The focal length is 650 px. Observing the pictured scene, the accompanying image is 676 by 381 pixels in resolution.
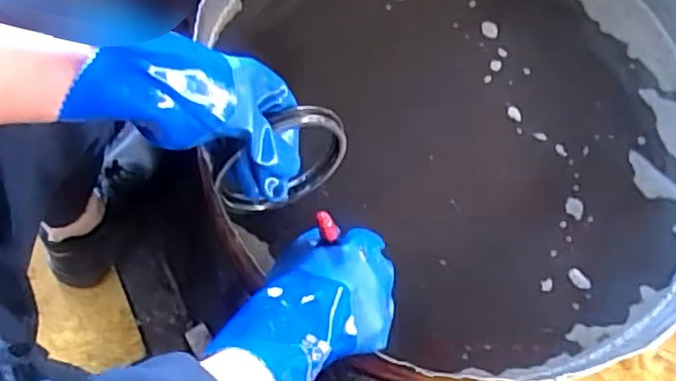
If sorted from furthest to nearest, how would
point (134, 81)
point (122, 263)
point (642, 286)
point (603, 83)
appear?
point (122, 263) > point (603, 83) > point (642, 286) > point (134, 81)

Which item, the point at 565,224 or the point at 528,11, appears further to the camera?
the point at 528,11

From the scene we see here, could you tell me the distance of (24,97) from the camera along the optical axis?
44.8 cm

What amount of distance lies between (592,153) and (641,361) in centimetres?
37.1

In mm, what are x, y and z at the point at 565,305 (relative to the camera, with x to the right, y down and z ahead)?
(224, 114, 669)

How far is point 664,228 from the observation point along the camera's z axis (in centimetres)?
70.5

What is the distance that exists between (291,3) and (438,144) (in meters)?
0.25

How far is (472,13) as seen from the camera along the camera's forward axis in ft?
2.52

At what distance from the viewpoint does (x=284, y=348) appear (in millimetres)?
442

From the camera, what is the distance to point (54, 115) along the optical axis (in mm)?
461

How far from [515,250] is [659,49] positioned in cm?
30.3

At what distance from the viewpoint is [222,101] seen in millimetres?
486

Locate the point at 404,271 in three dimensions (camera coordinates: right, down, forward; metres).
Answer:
(0.065, 0.080, 0.651)

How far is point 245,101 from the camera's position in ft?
1.62

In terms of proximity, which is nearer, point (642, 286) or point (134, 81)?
point (134, 81)

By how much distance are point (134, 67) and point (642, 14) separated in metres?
0.60

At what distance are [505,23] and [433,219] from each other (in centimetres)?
25.5

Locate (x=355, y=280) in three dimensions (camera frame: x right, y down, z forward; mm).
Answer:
(13, 70, 512)

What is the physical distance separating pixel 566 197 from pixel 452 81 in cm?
17.4

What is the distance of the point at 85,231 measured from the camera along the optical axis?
82.1 cm

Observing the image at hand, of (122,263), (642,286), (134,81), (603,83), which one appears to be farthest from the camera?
(122,263)

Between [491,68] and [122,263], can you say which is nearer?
[491,68]

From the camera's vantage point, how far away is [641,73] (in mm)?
758
